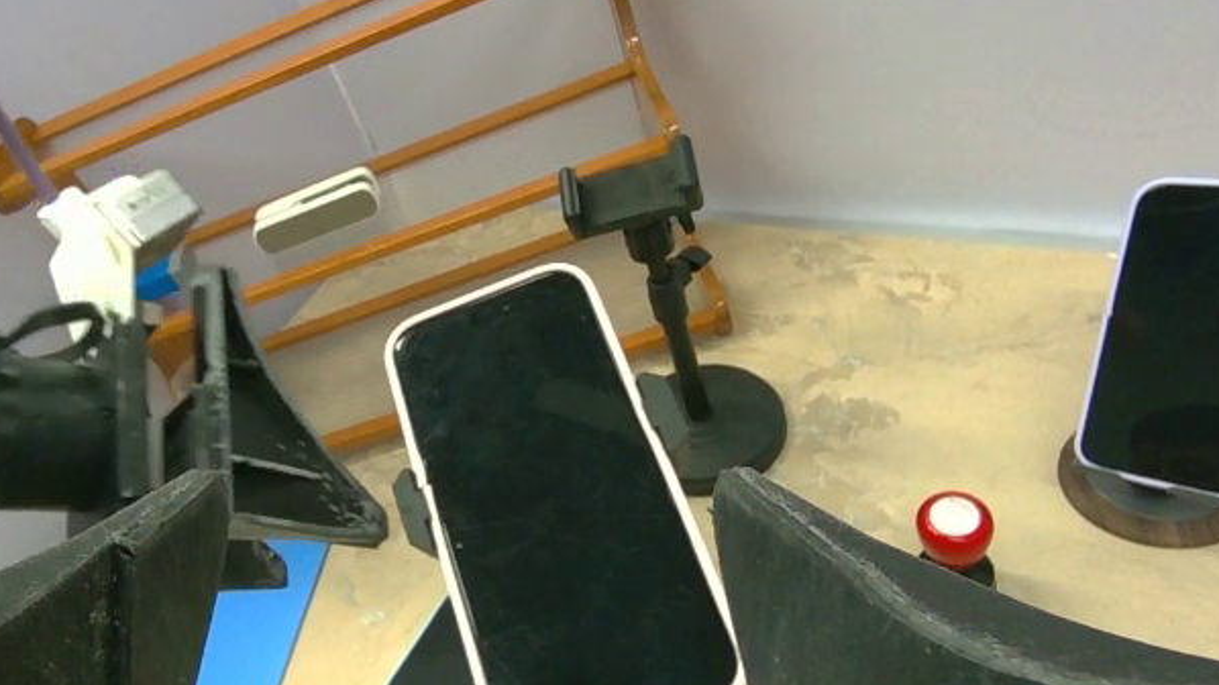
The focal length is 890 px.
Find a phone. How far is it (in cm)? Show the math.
Location: (567, 543)
Opposite edges: (436, 549), (675, 479)
Size in pixels = sqrt((675 - 436)^2 + (549 - 479)^2) = 249 px
Actual size ≈ 7.6 cm
Depth = focal length * actual size / size in pixels = 890 * 7.6 / 249 = 27.2 cm
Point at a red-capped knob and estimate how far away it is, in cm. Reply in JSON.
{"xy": [957, 524], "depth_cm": 44.3}
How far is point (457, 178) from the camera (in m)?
0.757
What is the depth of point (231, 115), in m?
0.839
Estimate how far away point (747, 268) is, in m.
0.739
